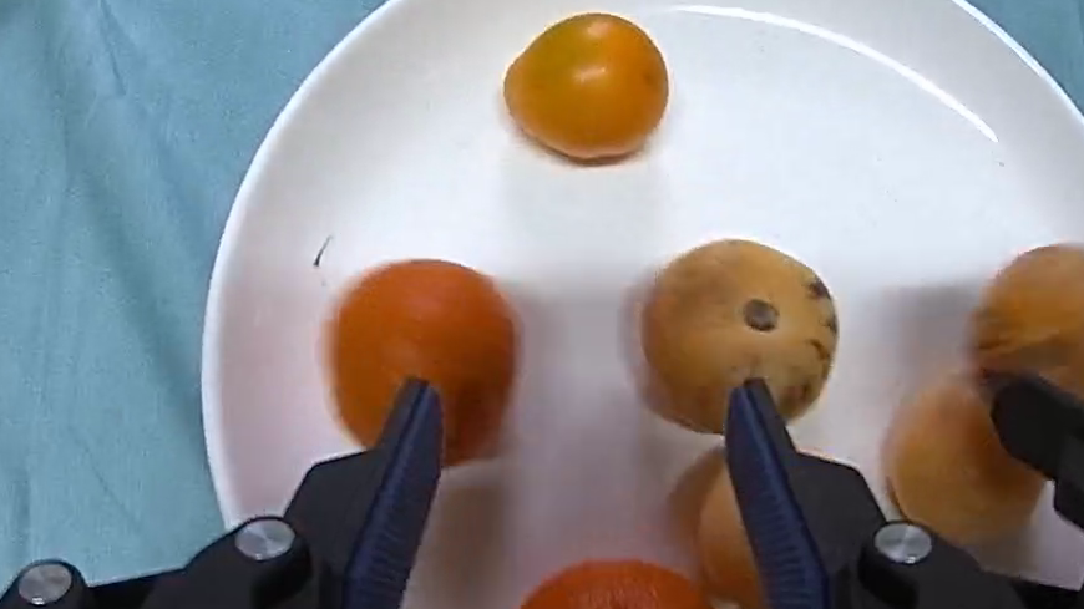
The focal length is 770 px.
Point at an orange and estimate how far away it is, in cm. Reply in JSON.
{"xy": [426, 358], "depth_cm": 14.3}
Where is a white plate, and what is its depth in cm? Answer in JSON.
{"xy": [893, 59], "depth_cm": 22.3}
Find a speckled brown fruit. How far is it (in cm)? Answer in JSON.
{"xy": [1055, 326], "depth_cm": 11.9}
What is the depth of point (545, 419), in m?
0.182
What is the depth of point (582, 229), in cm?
20.3
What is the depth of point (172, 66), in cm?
21.9
